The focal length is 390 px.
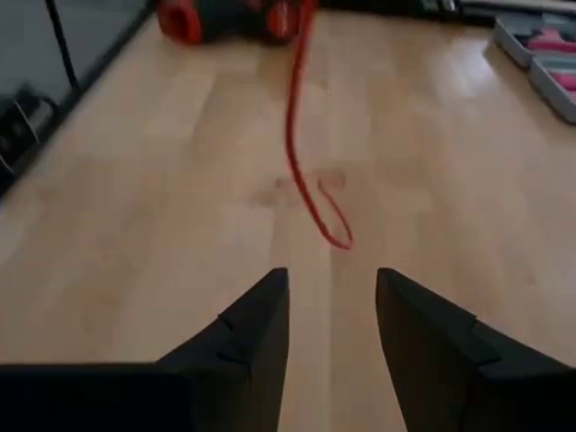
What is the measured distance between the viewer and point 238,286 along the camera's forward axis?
0.255m

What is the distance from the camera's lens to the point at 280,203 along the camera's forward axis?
1.017 ft

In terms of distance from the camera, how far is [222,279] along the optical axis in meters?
0.258

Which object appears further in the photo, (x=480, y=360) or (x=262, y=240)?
(x=262, y=240)

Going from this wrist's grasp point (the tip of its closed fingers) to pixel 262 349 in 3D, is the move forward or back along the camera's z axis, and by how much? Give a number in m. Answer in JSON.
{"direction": "back", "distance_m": 0.045}

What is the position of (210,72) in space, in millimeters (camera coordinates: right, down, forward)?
(-88, -163, 444)

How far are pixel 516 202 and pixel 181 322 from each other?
28.9 cm

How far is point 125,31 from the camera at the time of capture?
1.639 ft

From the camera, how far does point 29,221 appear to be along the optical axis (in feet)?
0.918

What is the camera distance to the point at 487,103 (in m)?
0.442

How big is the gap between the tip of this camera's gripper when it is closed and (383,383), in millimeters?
138

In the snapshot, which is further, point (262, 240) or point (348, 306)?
point (262, 240)

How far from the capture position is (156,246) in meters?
0.273

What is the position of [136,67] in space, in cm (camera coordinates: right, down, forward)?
(-17.1, -16.7, 44.0)

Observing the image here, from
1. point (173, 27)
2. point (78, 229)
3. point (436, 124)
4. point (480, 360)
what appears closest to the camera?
point (480, 360)

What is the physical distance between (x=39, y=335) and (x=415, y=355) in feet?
0.744

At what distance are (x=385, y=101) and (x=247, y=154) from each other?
180mm

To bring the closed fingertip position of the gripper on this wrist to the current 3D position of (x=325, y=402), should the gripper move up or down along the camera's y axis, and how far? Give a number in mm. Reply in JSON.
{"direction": "down", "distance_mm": 82}

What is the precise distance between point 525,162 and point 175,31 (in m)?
0.424

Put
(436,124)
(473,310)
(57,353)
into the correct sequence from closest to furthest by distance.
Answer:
(57,353) < (473,310) < (436,124)

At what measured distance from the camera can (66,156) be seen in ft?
1.082

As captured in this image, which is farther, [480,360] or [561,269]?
[561,269]

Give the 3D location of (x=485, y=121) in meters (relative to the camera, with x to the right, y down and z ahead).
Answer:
(0.214, -0.102, 0.415)

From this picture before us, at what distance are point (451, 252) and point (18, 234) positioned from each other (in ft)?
1.017

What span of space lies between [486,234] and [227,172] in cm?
21.6

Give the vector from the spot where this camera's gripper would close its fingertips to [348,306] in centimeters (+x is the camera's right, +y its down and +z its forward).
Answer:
(2.6, 3.9, 14.1)

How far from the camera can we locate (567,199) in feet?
1.109
